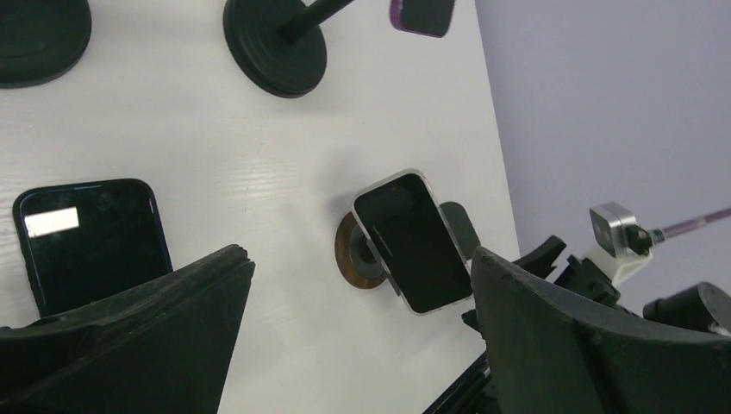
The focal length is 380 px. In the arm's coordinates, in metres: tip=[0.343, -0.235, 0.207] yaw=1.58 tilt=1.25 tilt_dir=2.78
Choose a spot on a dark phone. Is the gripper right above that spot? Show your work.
Dark phone: at (420, 16)
Going straight down, the gripper lands at: (175, 267)
Gap right in the image: about 0.070 m
Gap up in the image: about 0.158 m
Image right, in the arm's axes = (cos(yaw), sin(yaw)) = (cos(1.58), sin(1.58)) = (-0.009, 1.000)
Image up, in the arm's axes = (-sin(yaw), cos(yaw)) = (-1.000, -0.009)
Move = gap right * image right + gap up * image up = 0.070 * (-0.009, 1.000) + 0.158 * (-1.000, -0.009) = (-0.159, 0.069) m
Goal = tip + move = (0.343, -0.235) + (-0.159, 0.069) = (0.184, -0.166) m
Length of the move = sqrt((-0.159)^2 + 0.069^2) = 0.173 m
Lined up (within 0.02 m)? 0.173 >= 0.02, so no
